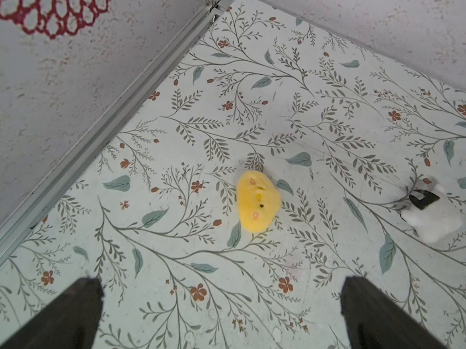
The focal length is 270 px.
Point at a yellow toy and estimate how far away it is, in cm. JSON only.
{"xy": [256, 208], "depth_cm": 28.2}
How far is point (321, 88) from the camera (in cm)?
37.7
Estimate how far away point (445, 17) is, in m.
0.351
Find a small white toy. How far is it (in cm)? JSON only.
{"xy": [428, 216], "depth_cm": 27.6}
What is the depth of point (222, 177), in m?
0.323
